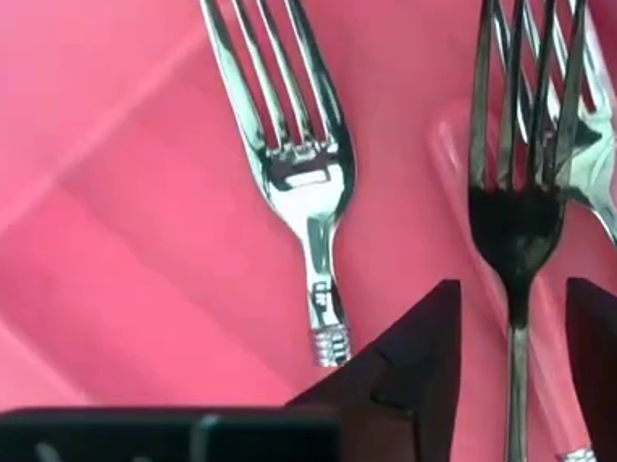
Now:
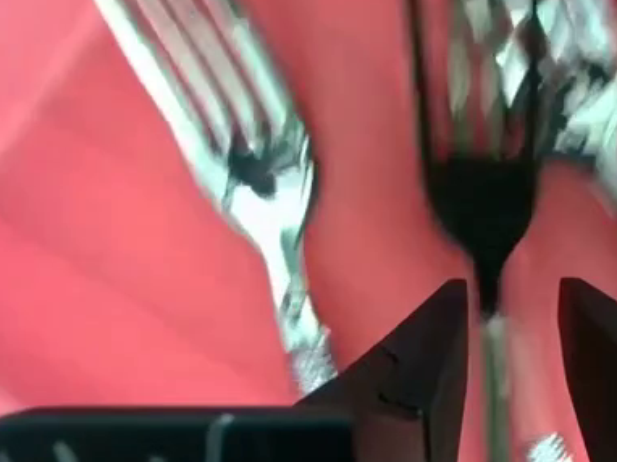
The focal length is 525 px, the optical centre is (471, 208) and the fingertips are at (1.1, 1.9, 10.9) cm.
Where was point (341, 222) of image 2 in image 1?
[371, 223]
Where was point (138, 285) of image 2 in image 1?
[189, 266]
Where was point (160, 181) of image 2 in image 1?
[224, 178]
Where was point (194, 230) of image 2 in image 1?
[247, 221]
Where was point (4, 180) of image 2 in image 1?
[88, 172]
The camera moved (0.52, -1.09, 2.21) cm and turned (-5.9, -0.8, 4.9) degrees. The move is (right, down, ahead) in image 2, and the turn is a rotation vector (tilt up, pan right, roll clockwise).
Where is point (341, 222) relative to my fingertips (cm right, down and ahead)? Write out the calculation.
In image 1: (371, 223)
Lens distortion: small
With the camera's turn undone = (371, 223) rotated by (5.9, 0.8, -4.9) degrees = (378, 177)
Disparity in y = 177 - 222 = -45 px
Pixels from centre = 177 - 208 = -31 px
Depth = (focal length · move down - pixels from centre · move ahead) / disparity = (525 · (-1.09) - (-31) · 2.21) / (-45) = (-572.25 - (-68.51)) / (-45) = -503.74 / (-45) = 11.2 cm
Right of the camera = (x - centre x) · depth / focal length = (341 - 471) · 11.2 / 525 = -2.8 cm
Down from the camera = (y - centre y) · depth / focal length = (222 - 208) · 11.2 / 525 = 0.3 cm
Offset = (right, down, depth) - fingertips = (-2.8, 0.3, 11.2) - (1.1, 1.9, 10.9) = (-3.9, -1.6, 0.3) cm
Between the fingers? maybe
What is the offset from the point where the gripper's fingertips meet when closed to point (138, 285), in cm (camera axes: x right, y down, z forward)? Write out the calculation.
In image 1: (189, 266)
Lens distortion: small
With the camera's turn undone = (189, 266) rotated by (5.9, 0.8, -4.9) degrees = (204, 235)
Disparity in x = 204 - 138 = 66 px
Pixels from centre = 204 - 471 = -267 px
Depth = (focal length · move right - pixels from centre · move ahead) / disparity = (525 · 0.52 - (-267) · 2.21) / 66 = (273 - (-590.07)) / 66 = 863.07 / 66 = 13.1 cm
Right of the camera = (x - centre x) · depth / focal length = (138 - 471) · 13.1 / 525 = -8.3 cm
Down from the camera = (y - centre y) · depth / focal length = (285 - 208) · 13.1 / 525 = 1.9 cm
Offset = (right, down, depth) - fingertips = (-8.3, 1.9, 13.1) - (1.1, 1.9, 10.9) = (-9.4, 0.0, 2.2) cm
Between the fingers? no
